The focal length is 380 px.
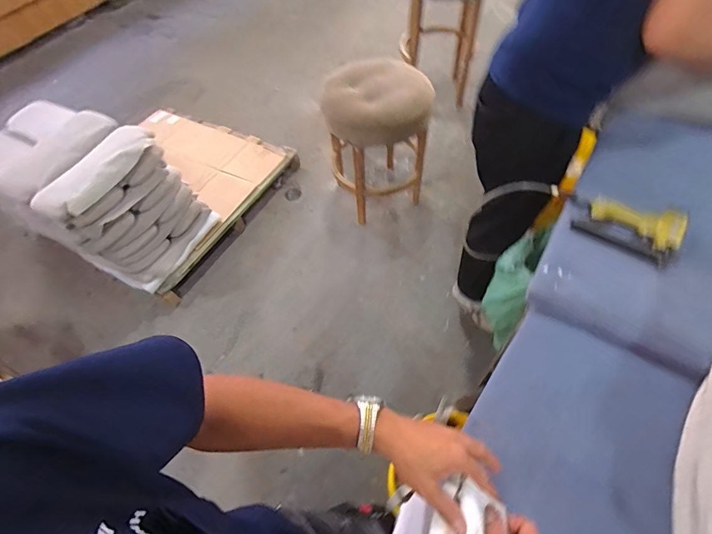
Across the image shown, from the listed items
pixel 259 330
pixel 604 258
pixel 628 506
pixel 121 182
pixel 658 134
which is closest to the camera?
pixel 628 506

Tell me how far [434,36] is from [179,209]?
1879 mm

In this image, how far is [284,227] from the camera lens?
1998 millimetres

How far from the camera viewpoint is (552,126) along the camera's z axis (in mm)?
908

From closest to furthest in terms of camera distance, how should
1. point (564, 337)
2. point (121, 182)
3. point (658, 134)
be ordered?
1. point (564, 337)
2. point (658, 134)
3. point (121, 182)

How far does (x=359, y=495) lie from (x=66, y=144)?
66.28 inches

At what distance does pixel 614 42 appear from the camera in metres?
0.766

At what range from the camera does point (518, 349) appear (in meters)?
0.743

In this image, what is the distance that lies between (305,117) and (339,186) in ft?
1.997

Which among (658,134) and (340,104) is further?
(340,104)

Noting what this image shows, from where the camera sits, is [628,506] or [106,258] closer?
[628,506]

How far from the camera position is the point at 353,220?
2020 mm

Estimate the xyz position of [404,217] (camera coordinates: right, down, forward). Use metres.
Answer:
(0.242, -0.248, 1.921)

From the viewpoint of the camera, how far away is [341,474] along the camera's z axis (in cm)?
132.0

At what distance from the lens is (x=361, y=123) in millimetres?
1483

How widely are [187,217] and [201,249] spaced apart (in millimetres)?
173

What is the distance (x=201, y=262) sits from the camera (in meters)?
1.818

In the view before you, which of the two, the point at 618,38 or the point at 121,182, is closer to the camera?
the point at 618,38

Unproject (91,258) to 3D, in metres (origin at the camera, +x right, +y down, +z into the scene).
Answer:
(-1.035, -0.033, 1.492)

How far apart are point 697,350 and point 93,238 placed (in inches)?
68.16

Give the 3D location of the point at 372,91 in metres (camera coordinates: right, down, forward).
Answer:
(0.064, -0.671, 1.458)

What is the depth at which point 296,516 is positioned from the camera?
0.599 metres

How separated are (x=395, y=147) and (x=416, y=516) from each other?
2039 mm
